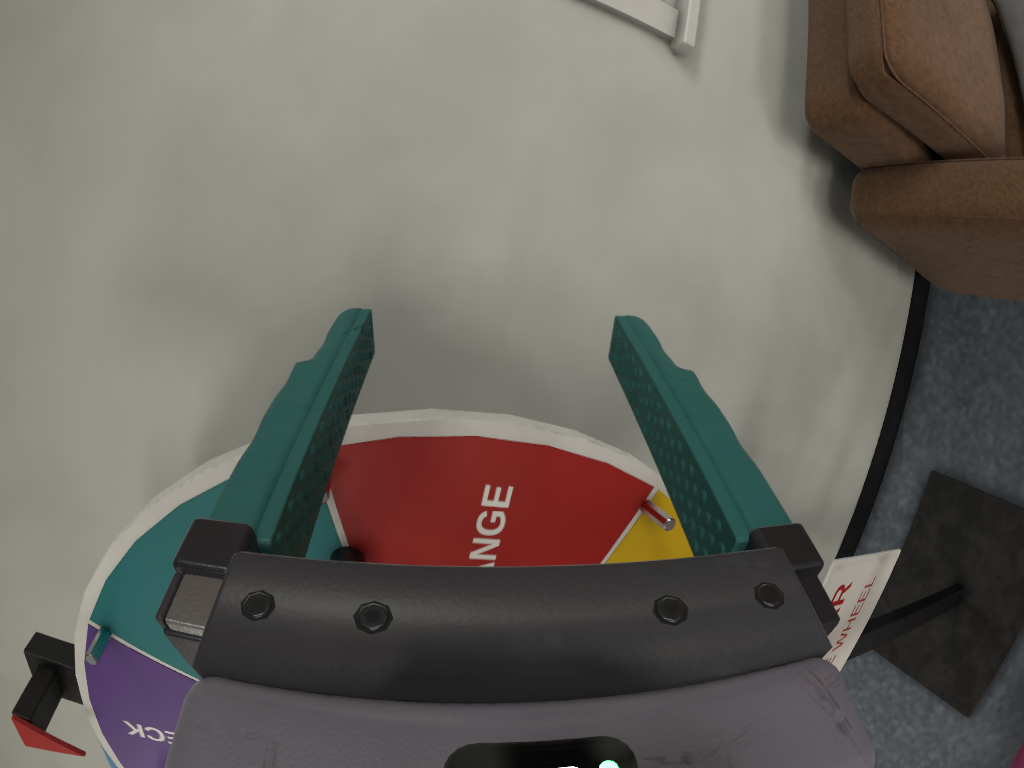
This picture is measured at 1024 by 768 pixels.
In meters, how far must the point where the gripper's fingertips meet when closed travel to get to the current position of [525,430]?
0.131

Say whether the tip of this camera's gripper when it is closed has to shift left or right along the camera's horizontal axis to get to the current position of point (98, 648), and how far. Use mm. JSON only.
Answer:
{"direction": "left", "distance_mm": 259}

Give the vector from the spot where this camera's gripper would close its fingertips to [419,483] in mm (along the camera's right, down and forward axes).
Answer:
(-46, 74, 109)

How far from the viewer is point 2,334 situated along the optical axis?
456 mm

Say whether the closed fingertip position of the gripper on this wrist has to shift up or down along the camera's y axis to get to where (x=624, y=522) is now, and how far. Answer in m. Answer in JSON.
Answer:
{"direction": "down", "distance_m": 0.112}

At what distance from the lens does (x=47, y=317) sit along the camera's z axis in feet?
1.579

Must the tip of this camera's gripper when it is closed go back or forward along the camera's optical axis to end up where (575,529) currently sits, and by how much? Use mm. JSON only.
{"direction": "forward", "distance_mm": 148}

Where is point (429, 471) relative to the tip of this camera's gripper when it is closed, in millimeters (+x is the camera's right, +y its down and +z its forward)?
(-40, 67, 109)

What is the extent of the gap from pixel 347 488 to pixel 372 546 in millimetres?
40

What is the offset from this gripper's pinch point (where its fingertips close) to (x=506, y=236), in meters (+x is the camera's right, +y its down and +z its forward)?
(-0.001, -0.184, 0.495)

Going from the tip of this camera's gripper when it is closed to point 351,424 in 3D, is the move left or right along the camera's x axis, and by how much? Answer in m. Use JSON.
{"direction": "left", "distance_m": 0.080}

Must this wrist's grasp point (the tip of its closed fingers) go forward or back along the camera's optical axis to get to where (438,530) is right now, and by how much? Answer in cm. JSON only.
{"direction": "forward", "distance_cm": 11.9}

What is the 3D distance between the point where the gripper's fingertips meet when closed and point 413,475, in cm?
13.6

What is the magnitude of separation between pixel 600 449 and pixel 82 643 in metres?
0.395

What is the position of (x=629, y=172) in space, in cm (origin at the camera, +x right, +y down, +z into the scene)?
(17.7, -31.9, 69.5)

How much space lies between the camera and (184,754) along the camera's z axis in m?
0.034

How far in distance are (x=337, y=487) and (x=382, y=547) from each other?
0.153 feet

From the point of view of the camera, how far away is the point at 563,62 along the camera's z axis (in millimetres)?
628

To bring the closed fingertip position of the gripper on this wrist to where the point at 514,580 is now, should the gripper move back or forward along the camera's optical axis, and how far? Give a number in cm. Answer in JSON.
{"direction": "back", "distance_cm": 10.7}

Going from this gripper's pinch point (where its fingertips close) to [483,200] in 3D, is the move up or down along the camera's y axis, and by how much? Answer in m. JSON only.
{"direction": "up", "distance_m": 0.230}
